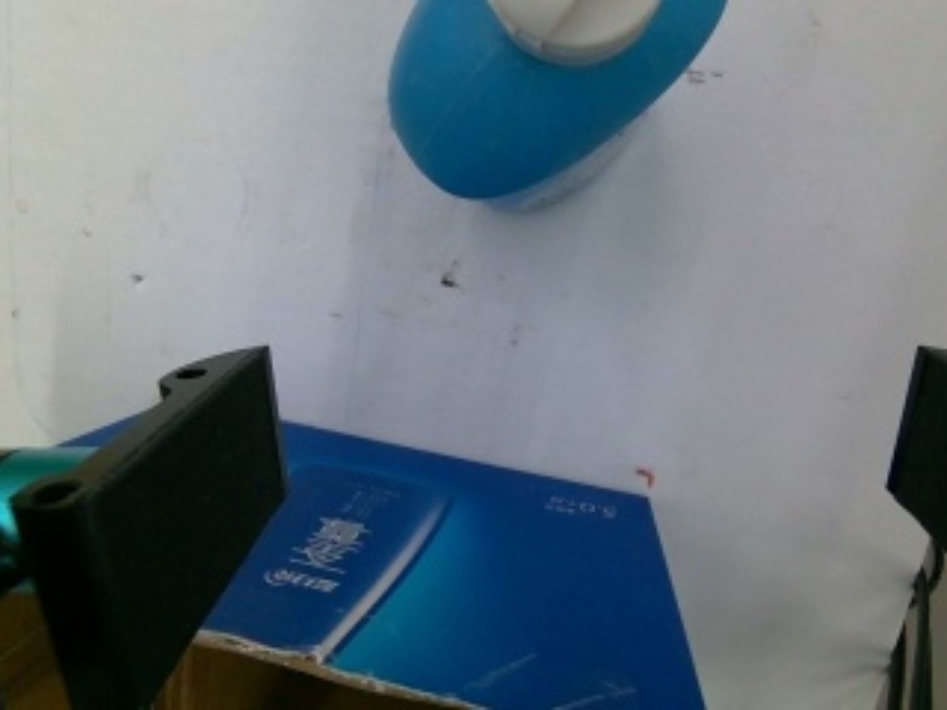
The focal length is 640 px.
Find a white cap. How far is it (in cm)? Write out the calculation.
Location: (575, 34)
Edges: (507, 32), (643, 32)
Size in the image = 643 − 507 = 136 px
Actual size ≈ 2.4 cm
Distance from the camera = focal length × actual size ÷ size in the image = 640 × 2.4 ÷ 136 = 11.3 cm
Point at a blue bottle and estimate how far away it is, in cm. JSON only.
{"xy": [528, 78], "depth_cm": 12.6}
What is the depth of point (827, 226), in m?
0.293
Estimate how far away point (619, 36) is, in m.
0.113
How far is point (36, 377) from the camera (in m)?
0.328
